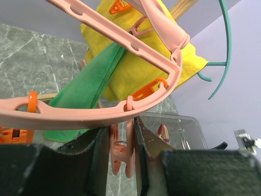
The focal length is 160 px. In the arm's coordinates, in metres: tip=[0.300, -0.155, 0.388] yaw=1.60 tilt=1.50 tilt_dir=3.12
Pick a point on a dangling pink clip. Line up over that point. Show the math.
Dangling pink clip: at (124, 153)
Where the gripper would land: (123, 117)
Gap right in the image ≈ 0.003 m
Gap up in the image ≈ -0.031 m
Image right, in the arm's axes = (cos(yaw), sin(yaw)) = (cos(1.60), sin(1.60)) = (-0.029, 1.000)
Image up, in the arm's axes = (-sin(yaw), cos(yaw)) = (-1.000, -0.029)
Move = gap right × image right + gap up × image up = 0.003 × (-0.029, 1.000) + (-0.031) × (-1.000, -0.029) = (0.031, 0.004) m
Target = tip + move = (0.300, -0.155) + (0.031, 0.004) = (0.331, -0.151) m
Distance to move = √(0.031² + 0.004²) = 0.031 m
Lined up to begin with (within 0.02 m)? 0.031 ≥ 0.02, so no
